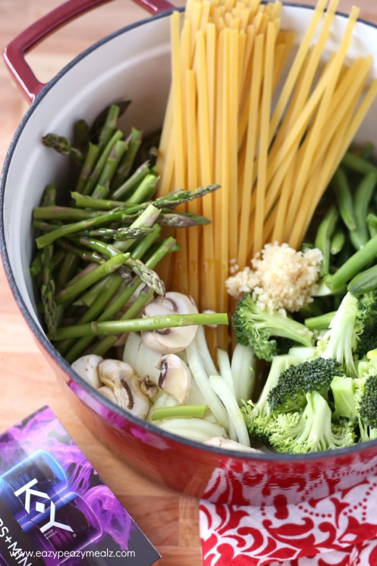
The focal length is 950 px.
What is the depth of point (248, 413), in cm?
64.4
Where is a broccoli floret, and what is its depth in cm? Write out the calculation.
Location: (311, 428)
Endpoints: (269, 434), (353, 425)
Span in the image = sqrt((353 - 269)^2 + (434 - 425)^2) = 84 px
Actual span: about 5.5 cm
Depth = focal length * actual span / span in the image = 950 * 5.5 / 84 = 62.2 cm
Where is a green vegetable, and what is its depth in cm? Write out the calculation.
Location: (140, 324)
Endpoints: (55, 335), (227, 316)
Span in the image = sqrt((227 - 55)^2 + (335 - 316)^2) = 173 px
Actual span: about 11.7 cm
Depth = focal length * actual span / span in the image = 950 * 11.7 / 173 = 64.2 cm
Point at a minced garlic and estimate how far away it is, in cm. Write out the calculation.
Location: (279, 277)
Endpoints: (227, 288), (319, 269)
Span in the image = sqrt((319 - 227)^2 + (288 - 269)^2) = 94 px
Actual span: about 6.7 cm
Depth = focal length * actual span / span in the image = 950 * 6.7 / 94 = 67.7 cm
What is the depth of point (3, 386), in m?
0.696
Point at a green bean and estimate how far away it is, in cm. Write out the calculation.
Location: (326, 237)
Endpoints: (321, 277), (331, 206)
Span in the image = sqrt((331 - 321)^2 + (277 - 206)^2) = 72 px
Actual span: about 5.3 cm
Depth = focal length * actual span / span in the image = 950 * 5.3 / 72 = 69.9 cm
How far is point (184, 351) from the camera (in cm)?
66.9
